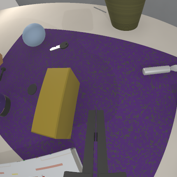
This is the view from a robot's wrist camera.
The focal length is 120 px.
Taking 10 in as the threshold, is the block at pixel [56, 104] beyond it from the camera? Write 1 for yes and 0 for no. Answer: 0
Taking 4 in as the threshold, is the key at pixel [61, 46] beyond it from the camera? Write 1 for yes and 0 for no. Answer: 1
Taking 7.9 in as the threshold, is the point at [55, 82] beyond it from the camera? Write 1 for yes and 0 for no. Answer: 0
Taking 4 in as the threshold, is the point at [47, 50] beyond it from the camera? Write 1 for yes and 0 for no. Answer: 1
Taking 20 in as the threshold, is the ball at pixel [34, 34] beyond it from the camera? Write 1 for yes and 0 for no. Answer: 0
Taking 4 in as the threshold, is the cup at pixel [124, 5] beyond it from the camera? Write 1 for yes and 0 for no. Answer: 1
